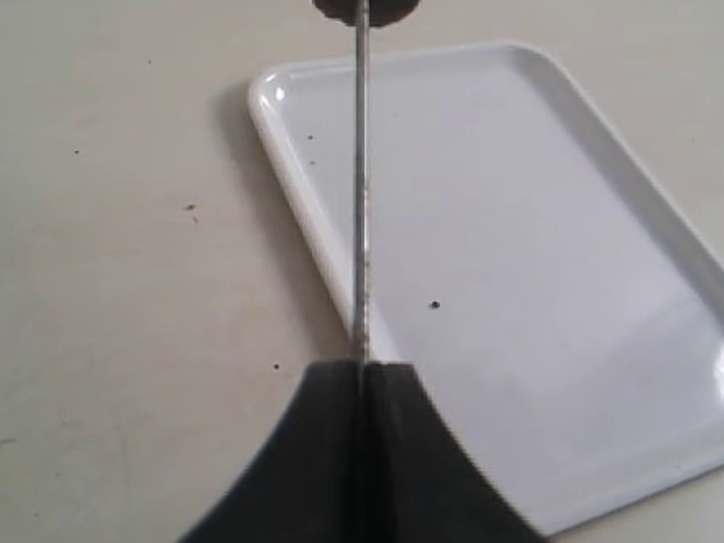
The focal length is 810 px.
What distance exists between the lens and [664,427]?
1.108ft

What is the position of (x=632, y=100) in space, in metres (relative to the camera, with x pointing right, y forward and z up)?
(0.159, 0.471, 0.100)

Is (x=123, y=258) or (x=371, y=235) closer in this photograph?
(x=123, y=258)

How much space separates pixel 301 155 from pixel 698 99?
0.838 feet

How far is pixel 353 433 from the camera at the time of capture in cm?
10.0

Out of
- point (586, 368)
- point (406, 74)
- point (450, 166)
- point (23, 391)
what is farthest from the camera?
point (406, 74)

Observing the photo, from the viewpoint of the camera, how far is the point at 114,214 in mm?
350

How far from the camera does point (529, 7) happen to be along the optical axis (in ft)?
1.68

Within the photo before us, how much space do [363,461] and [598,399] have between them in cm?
25.4

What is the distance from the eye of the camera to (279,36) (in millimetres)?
446

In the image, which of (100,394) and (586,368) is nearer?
(100,394)

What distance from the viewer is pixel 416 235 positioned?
0.37 meters

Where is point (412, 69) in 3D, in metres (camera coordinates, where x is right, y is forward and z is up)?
(0.028, 0.443, 0.113)

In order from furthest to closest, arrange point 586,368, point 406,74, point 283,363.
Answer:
point 406,74 > point 586,368 > point 283,363

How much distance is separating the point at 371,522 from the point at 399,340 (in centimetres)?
23.7

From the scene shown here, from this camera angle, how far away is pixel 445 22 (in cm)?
48.5

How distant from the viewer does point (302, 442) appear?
92mm

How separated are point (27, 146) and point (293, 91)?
132mm

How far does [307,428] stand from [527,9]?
47.0 centimetres

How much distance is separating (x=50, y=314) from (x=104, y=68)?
0.487 feet

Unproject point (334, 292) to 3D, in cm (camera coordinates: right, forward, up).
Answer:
(-1.2, 33.9, -0.9)

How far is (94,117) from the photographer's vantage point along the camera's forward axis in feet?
1.25

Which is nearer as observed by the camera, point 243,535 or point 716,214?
point 243,535
